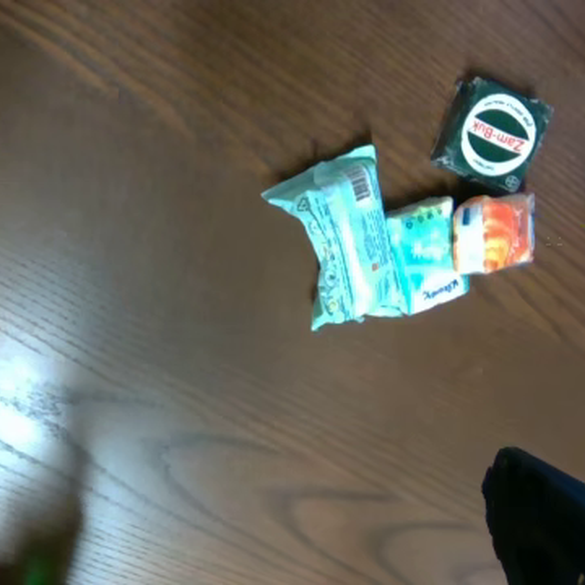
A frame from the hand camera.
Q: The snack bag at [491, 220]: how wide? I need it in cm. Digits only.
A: 5.7
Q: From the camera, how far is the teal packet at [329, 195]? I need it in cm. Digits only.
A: 34.5
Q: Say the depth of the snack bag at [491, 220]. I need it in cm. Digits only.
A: 35.6
